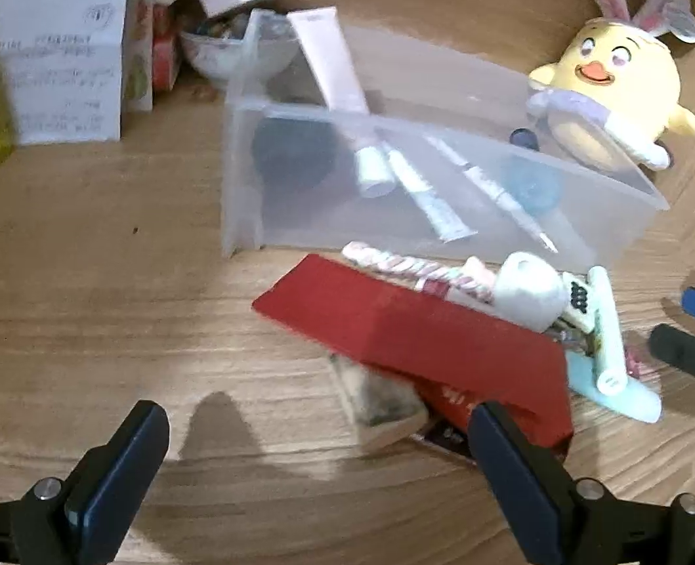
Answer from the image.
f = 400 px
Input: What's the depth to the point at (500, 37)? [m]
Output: Roughly 0.376 m.
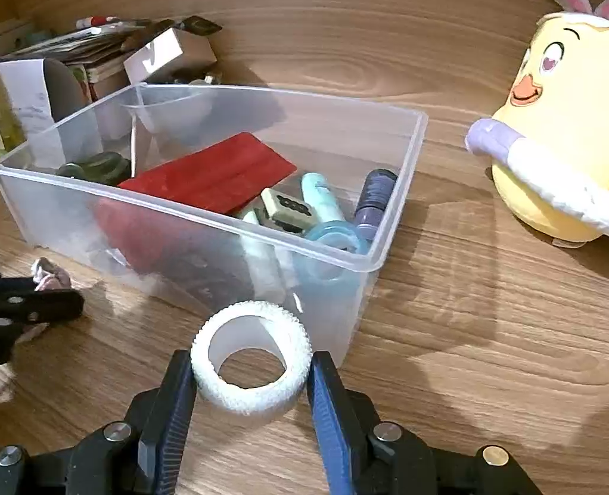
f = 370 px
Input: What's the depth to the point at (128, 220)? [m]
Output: Roughly 0.155 m.
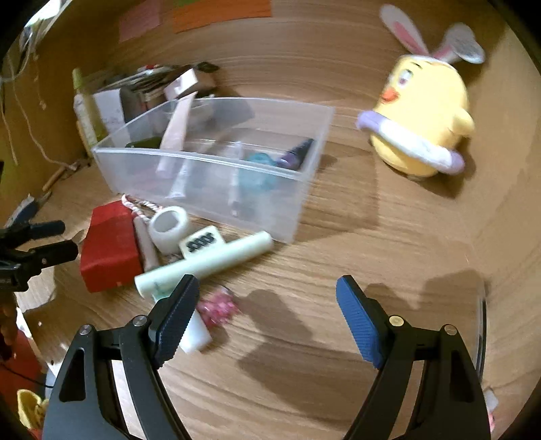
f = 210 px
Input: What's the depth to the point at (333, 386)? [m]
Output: Roughly 0.097 m.
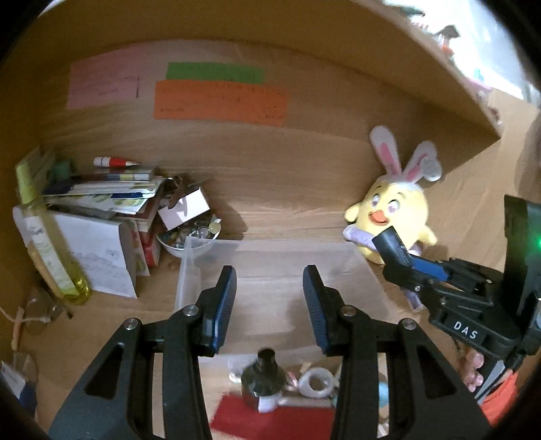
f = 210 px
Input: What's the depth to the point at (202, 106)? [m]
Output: Roughly 0.270 m.
